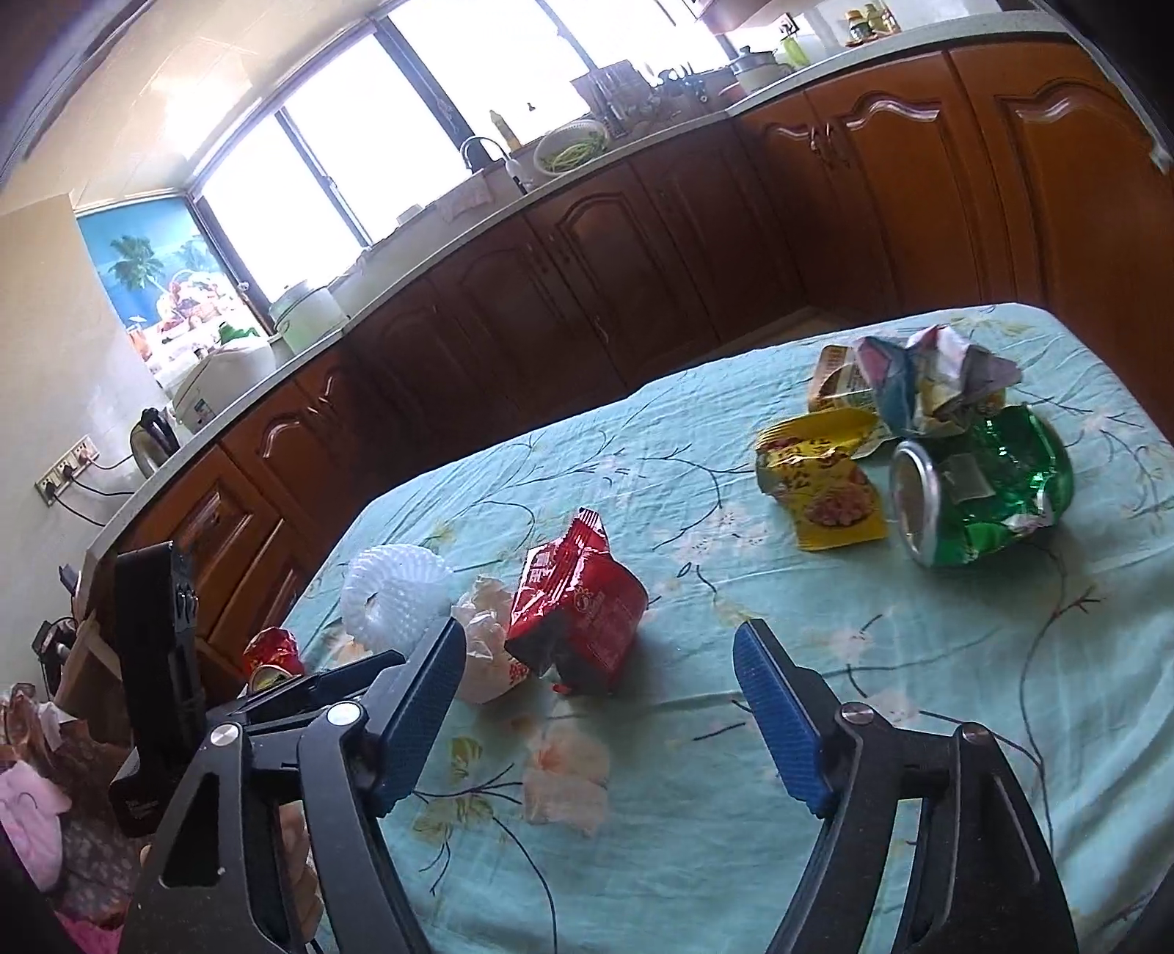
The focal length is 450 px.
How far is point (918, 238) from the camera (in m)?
0.60
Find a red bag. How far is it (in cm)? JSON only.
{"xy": [579, 609], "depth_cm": 17.1}
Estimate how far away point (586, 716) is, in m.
0.19
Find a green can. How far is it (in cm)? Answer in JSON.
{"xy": [976, 500], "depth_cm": 13.4}
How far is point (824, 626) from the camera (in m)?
0.16
